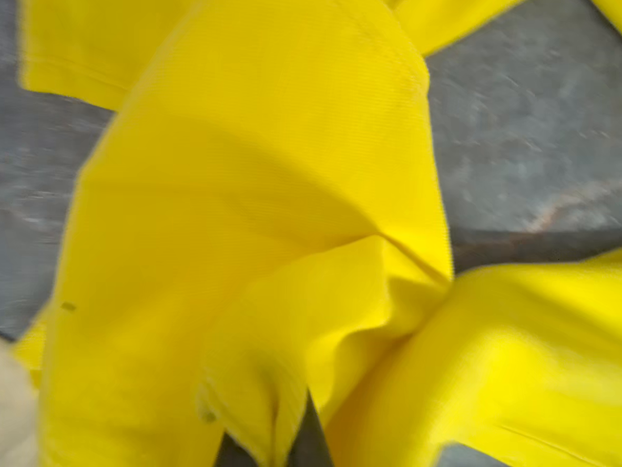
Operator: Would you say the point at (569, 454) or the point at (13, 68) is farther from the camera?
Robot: The point at (569, 454) is further.
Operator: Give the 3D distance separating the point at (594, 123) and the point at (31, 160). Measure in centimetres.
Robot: Around 29.9 cm.
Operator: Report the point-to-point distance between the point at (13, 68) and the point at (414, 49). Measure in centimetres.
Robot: I get 19.3 cm.
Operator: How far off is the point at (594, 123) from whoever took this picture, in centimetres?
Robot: About 21.0 cm.
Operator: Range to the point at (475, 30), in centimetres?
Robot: Roughly 18.7 cm from the viewpoint.
